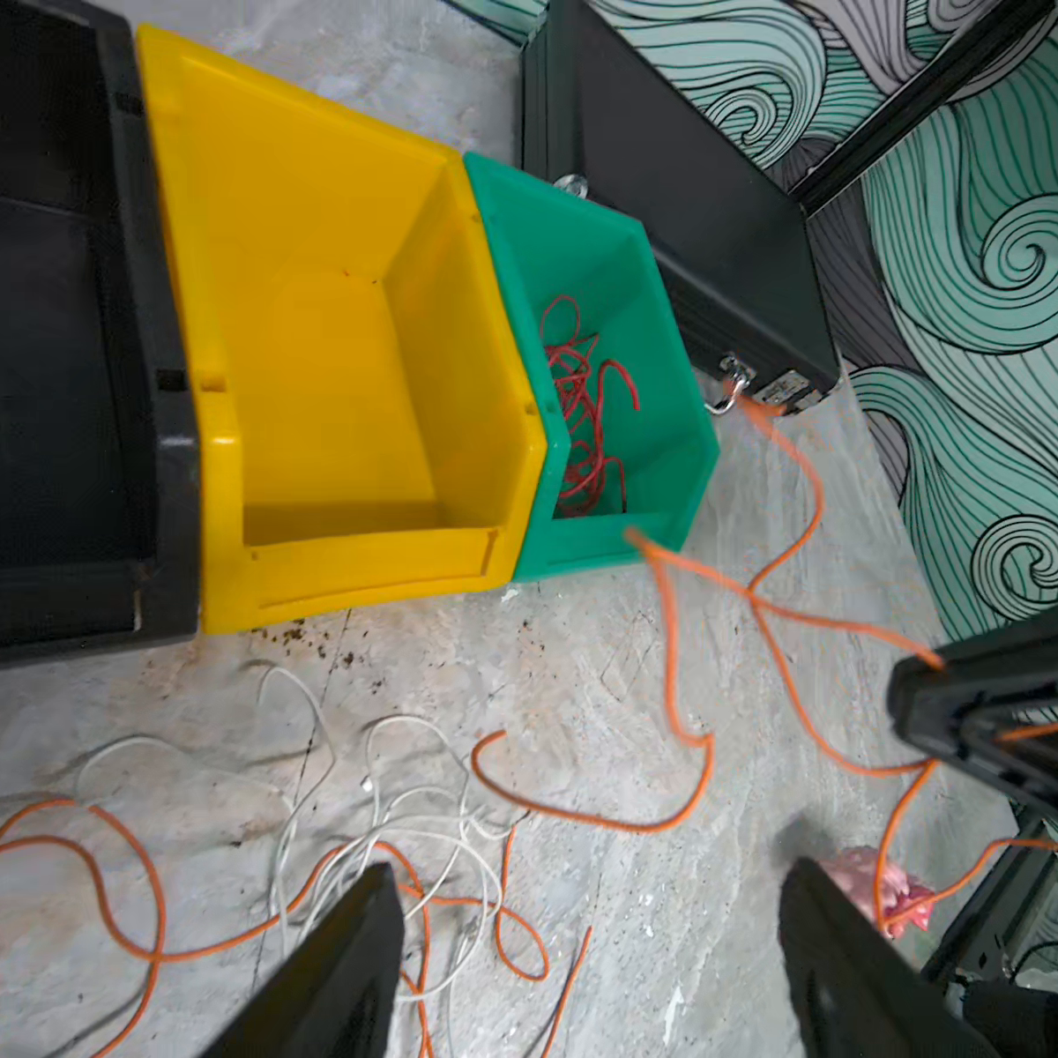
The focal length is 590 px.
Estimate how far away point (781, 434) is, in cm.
54.7
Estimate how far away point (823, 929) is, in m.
0.078
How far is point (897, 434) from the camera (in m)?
0.726
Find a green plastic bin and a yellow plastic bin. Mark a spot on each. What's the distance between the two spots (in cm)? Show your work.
Green plastic bin: pixel (564, 248), depth ~ 33.4 cm
Yellow plastic bin: pixel (370, 431), depth ~ 28.0 cm
Offset in the image plane ~ 13.8 cm
Depth offset = 33.4 - 28.0 = 5.4 cm
Distance = sqrt(offset in the image plane**2 + depth offset**2) = sqrt(13.8**2 + 5.4**2) = 14.8 cm
